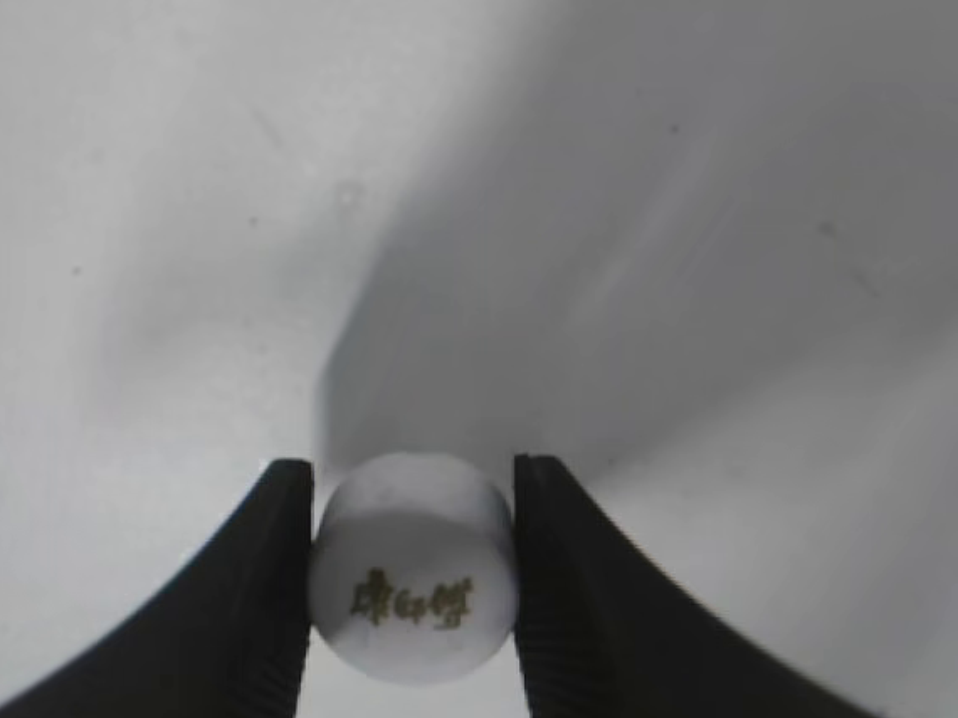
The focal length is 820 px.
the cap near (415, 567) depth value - 0.104 m
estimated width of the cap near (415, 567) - 0.026 m
